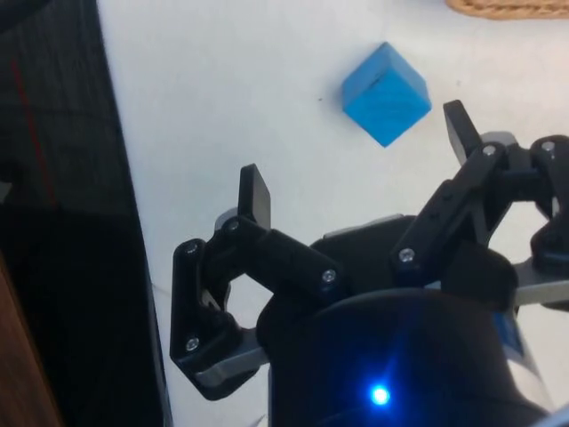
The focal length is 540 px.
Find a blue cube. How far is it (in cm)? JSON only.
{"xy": [386, 93], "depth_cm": 40.6}
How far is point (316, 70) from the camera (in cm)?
45.3
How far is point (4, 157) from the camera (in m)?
1.544
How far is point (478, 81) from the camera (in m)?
0.446
